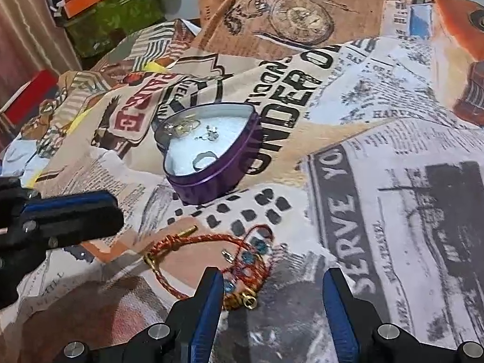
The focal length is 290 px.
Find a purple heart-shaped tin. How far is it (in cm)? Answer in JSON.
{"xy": [227, 181], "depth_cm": 23.7}
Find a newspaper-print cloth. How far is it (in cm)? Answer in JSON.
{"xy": [444, 186], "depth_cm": 18.0}
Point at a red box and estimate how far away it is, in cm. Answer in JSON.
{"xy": [29, 96], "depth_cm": 81.4}
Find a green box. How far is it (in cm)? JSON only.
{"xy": [114, 16], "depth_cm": 112.0}
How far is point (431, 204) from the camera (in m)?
0.173
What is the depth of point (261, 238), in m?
0.167
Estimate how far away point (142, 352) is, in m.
0.067
